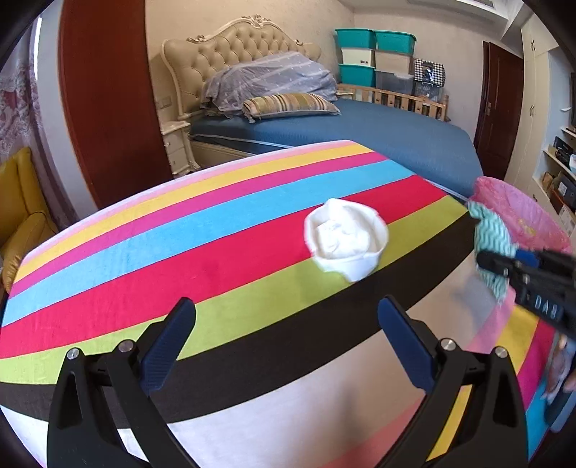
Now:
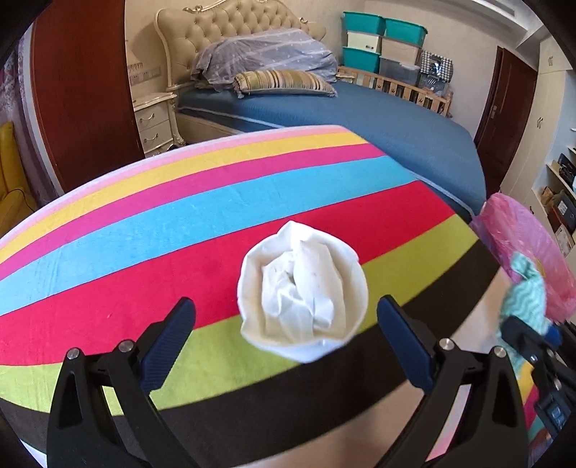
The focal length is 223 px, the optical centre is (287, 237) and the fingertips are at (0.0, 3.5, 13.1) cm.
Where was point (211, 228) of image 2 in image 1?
[269, 213]
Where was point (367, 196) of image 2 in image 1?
[378, 187]
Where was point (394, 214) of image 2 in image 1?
[399, 197]
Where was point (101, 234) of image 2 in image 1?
[172, 225]
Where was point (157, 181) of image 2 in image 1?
[214, 187]
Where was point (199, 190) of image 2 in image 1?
[252, 191]
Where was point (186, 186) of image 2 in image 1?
[241, 189]
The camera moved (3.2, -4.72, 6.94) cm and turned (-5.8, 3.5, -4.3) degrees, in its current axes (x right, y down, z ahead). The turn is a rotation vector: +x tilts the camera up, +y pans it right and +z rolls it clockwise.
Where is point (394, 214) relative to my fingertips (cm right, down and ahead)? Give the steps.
In image 1: (399, 197)
Lens distortion: too large to triangulate
Depth by eye ≈ 20.4 cm
Right of the camera ≈ 10.6 cm
Down from the camera ≈ -2.3 cm
Offset = (right, down, depth) − fingertips = (10.6, -2.3, 20.4) − (0.0, 3.5, 13.1) = (10.6, -5.8, 7.3) cm
Between the fingers? no
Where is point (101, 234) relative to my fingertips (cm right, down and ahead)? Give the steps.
In image 1: (172, 225)
Lens distortion: too large to triangulate
Depth by eye ≈ 16.6 cm
Right of the camera ≈ -18.8 cm
Down from the camera ≈ -0.3 cm
Offset = (right, down, depth) − fingertips = (-18.8, -0.3, 16.6) − (0.0, 3.5, 13.1) = (-18.8, -3.8, 3.5) cm
Between the fingers? no
